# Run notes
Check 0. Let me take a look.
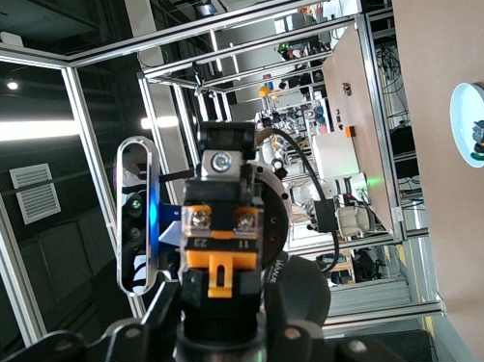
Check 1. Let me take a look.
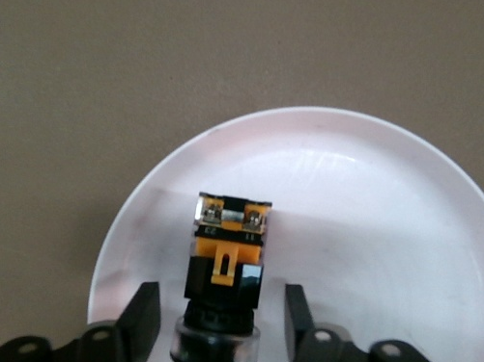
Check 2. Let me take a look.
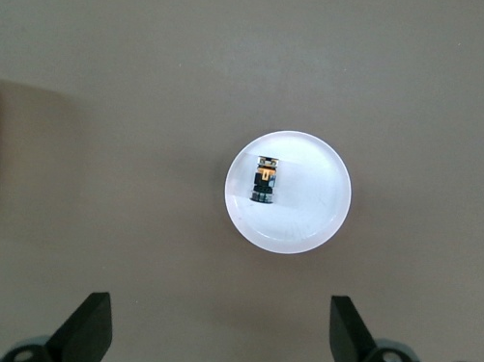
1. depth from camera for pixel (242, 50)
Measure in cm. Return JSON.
{"value_cm": 53.8}
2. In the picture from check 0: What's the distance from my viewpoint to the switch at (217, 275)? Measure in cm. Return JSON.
{"value_cm": 13.1}
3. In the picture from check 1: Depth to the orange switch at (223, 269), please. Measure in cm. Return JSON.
{"value_cm": 14.0}
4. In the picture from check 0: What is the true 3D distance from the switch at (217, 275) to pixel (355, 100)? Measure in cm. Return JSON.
{"value_cm": 249.3}
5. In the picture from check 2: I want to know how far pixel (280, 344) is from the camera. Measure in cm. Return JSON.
{"value_cm": 61.3}
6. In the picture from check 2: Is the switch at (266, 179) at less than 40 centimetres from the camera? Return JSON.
{"value": false}
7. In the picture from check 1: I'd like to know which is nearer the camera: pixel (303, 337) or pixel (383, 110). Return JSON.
{"value": "pixel (303, 337)"}
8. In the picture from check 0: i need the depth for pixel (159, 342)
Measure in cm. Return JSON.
{"value_cm": 12.7}
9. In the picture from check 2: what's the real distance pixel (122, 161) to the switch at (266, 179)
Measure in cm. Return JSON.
{"value_cm": 22.9}
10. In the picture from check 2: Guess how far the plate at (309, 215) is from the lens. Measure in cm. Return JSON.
{"value_cm": 56.2}
